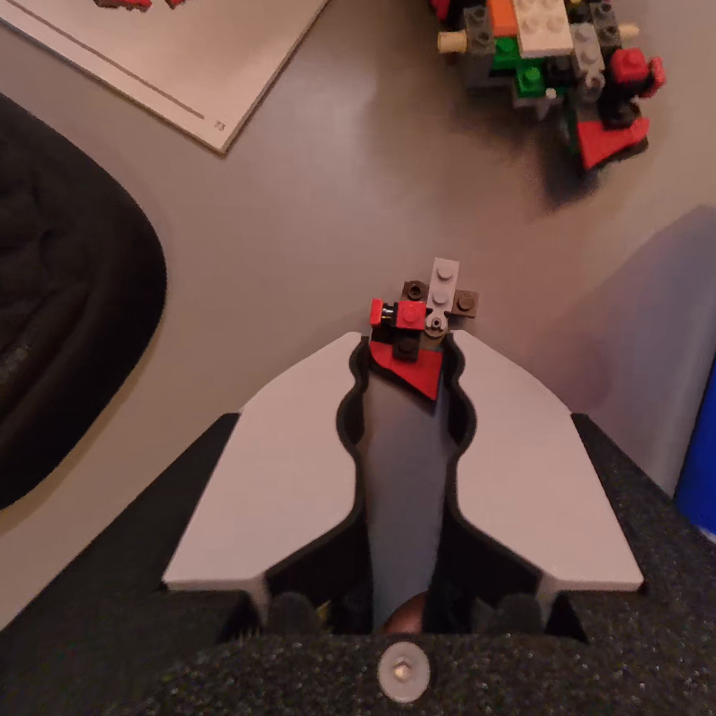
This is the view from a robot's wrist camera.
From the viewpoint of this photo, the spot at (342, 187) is 155mm away.
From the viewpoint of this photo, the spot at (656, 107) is 149mm away.
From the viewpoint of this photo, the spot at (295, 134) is 157mm away.
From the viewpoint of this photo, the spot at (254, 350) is 151mm away.
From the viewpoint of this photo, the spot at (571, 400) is 142mm away.
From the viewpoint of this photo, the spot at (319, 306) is 151mm away.
